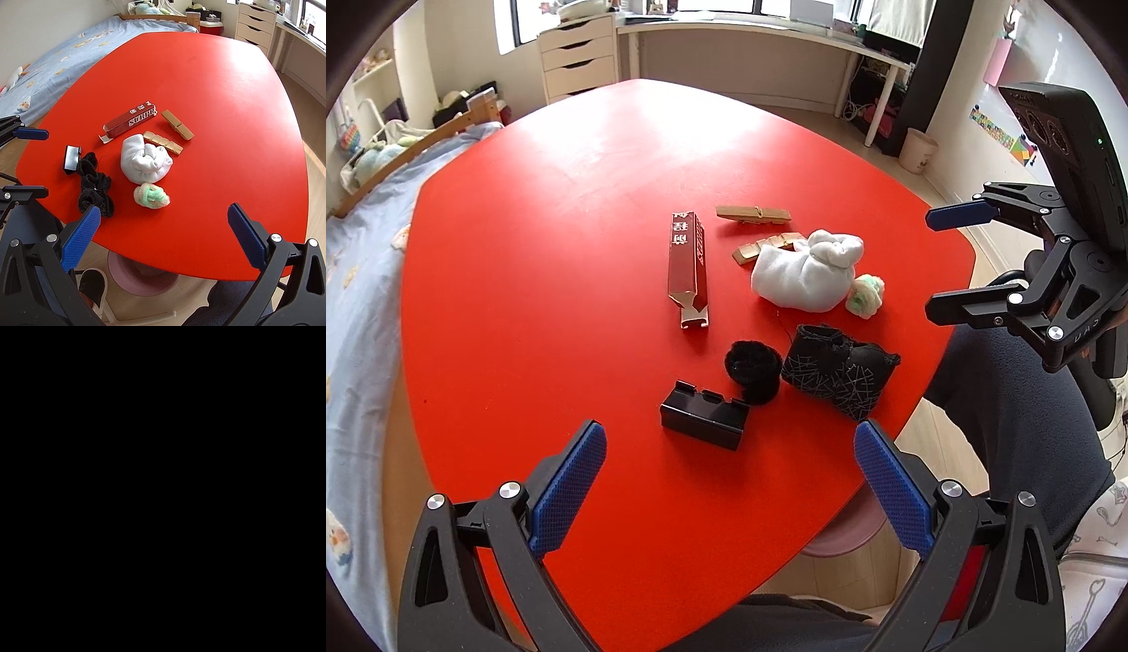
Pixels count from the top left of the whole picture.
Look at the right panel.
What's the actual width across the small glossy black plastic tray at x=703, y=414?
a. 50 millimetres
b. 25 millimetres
b. 25 millimetres

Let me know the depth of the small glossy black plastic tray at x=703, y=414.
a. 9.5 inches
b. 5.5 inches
b. 5.5 inches

